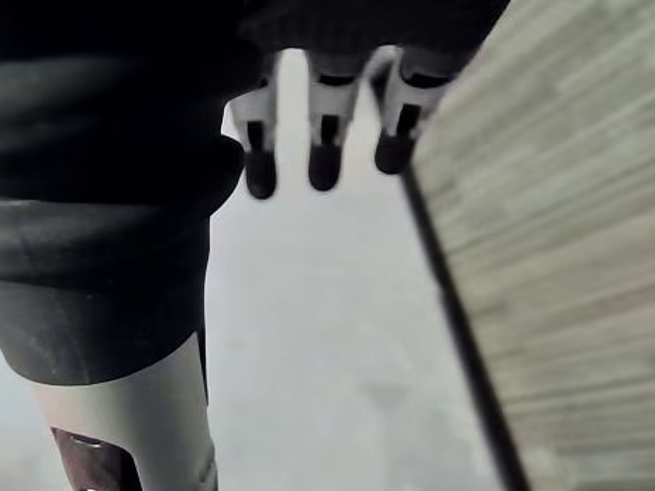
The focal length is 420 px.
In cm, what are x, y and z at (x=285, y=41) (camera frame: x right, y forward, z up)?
(-0.7, 7.2, 3.5)

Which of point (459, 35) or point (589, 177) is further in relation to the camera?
point (589, 177)

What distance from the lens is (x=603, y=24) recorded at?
1.951 feet

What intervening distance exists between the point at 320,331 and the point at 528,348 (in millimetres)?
328

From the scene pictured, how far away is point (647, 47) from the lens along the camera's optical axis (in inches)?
21.82

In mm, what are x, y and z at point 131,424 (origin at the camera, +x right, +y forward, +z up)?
(-35, 75, -32)

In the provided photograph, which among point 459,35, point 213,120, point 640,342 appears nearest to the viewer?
point 213,120

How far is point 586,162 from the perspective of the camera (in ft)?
1.987

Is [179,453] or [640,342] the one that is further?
[640,342]

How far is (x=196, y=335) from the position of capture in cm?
8.0

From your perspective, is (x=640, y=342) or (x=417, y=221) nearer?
(x=640, y=342)

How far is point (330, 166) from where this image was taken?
162mm

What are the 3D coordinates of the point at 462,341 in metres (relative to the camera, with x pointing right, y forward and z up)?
(0.217, 0.711, -0.154)

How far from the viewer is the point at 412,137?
15.5cm

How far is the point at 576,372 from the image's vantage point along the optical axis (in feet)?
1.983

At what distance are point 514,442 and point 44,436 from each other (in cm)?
61.5

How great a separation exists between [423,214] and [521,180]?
0.571 feet

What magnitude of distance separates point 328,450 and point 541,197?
0.465 m

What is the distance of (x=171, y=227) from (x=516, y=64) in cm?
76.3

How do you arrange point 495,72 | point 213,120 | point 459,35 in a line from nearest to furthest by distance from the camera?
point 213,120 < point 459,35 < point 495,72

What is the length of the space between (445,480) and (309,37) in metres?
0.629

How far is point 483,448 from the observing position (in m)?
0.645

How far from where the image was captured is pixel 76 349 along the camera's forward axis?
64mm
